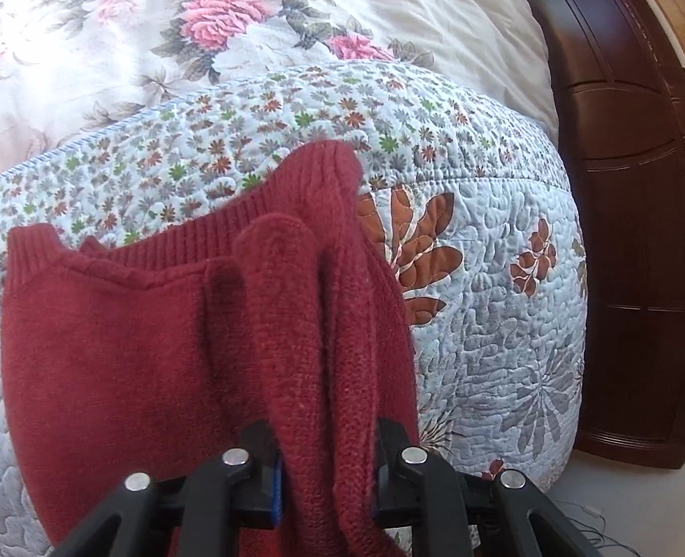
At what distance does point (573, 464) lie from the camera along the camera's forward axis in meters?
0.75

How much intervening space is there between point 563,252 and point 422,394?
0.24 m

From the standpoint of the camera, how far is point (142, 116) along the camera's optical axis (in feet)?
0.74

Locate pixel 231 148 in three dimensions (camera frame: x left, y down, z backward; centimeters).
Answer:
(7.8, -9.5, -21.3)

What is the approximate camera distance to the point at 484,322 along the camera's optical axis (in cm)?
30.6

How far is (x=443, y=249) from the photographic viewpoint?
26.0cm

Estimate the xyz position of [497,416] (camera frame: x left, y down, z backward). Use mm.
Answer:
(-192, 162, -339)

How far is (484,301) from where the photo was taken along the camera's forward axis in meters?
0.30

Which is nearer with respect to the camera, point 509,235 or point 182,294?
point 182,294

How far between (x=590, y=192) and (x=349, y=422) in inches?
33.29

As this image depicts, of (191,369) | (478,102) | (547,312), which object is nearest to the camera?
(191,369)

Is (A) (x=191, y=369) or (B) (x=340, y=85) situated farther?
(B) (x=340, y=85)

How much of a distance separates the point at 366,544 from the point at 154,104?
43.3 cm

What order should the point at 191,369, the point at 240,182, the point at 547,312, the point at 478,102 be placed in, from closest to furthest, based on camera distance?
the point at 191,369 → the point at 240,182 → the point at 478,102 → the point at 547,312

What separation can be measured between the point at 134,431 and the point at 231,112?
22.4 cm

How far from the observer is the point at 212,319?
127 millimetres

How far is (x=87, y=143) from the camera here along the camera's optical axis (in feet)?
0.69

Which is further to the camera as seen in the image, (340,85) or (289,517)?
(340,85)

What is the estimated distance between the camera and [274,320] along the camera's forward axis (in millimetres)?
87

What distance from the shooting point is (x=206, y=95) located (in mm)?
234

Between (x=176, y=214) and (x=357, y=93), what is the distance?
0.16 metres

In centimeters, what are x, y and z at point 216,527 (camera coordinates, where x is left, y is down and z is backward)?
(2.5, 4.9, -4.7)

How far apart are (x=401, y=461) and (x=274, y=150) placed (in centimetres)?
20.5
